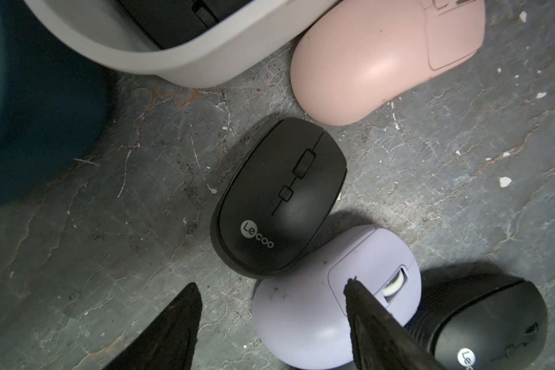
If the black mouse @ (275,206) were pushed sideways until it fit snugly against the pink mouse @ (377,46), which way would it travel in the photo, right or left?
right
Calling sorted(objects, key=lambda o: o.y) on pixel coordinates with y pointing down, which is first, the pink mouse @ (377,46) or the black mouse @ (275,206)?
the pink mouse
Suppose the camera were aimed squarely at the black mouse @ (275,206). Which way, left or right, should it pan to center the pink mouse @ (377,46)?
right
